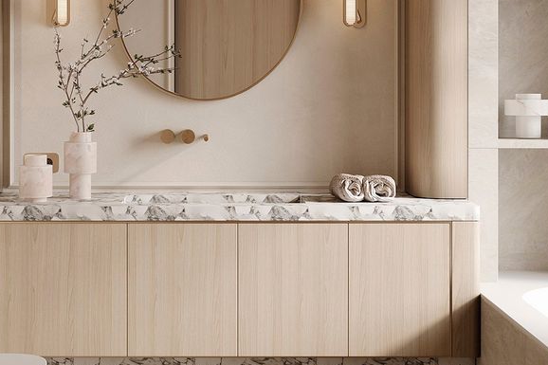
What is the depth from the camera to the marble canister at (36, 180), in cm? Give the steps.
Opposite edges: (36, 153), (36, 201)
Physical size parallel to the image plane ~ 16.4 cm
Apparent size = 201 - 153 = 48 px
Focal length ~ 900 px
Distance from the camera = focal length * physical size / apparent size = 900 * 16.4 / 48 = 307.5 cm
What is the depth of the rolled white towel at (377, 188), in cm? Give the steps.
Opposite edges: (363, 188), (396, 188)
Physical size parallel to the image plane ~ 11.5 cm
Apparent size = 396 - 363 = 33 px
Distance from the camera = focal length * physical size / apparent size = 900 * 11.5 / 33 = 313.6 cm
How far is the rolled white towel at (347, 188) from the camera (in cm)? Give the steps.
Opposite edges: (330, 188), (364, 188)
Physical size parallel to the image plane ~ 11.9 cm
Apparent size = 364 - 330 = 34 px
Distance from the camera = focal length * physical size / apparent size = 900 * 11.9 / 34 = 315.0 cm
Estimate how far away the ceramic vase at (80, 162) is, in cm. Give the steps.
Opposite edges: (80, 132), (80, 201)
Physical size parallel to the image plane ~ 23.8 cm
Apparent size = 201 - 132 = 69 px
Distance from the camera = focal length * physical size / apparent size = 900 * 23.8 / 69 = 310.4 cm
